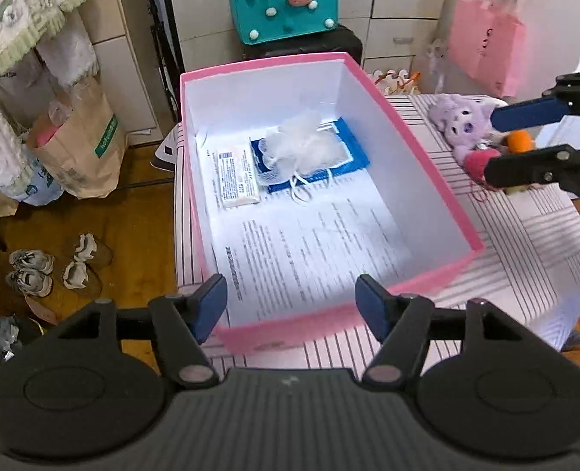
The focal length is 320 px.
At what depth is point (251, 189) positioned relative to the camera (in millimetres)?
344

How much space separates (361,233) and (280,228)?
0.288ft

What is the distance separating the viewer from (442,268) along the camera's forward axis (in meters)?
0.207

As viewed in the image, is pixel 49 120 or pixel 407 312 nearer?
pixel 407 312

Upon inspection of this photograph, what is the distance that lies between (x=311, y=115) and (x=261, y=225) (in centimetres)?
14.0

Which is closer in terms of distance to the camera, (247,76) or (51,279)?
(247,76)

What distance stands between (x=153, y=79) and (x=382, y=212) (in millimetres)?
1168

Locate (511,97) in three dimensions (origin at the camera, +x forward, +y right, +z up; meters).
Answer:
(0.819, 0.752, 0.443)

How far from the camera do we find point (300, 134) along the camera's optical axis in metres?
0.339

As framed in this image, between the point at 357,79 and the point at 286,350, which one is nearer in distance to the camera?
the point at 286,350

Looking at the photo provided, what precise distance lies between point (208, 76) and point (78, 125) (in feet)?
2.379

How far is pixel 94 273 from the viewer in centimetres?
97.5

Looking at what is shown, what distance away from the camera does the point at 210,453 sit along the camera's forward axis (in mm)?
41

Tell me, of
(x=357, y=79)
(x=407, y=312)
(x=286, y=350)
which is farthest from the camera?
(x=357, y=79)

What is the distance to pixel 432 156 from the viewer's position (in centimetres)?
41.2

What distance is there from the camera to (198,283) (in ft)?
1.020

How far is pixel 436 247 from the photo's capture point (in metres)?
0.279

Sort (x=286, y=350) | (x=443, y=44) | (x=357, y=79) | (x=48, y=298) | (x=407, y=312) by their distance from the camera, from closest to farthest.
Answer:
(x=407, y=312), (x=286, y=350), (x=357, y=79), (x=48, y=298), (x=443, y=44)

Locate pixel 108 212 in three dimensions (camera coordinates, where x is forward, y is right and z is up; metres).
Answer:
(1.122, -0.716, 0.076)

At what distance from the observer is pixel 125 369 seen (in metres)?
0.059

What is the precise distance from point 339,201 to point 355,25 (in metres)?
0.967

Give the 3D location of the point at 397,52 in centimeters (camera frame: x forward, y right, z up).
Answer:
(112.9, 45.5, 75.5)

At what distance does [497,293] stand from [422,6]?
46.55 inches
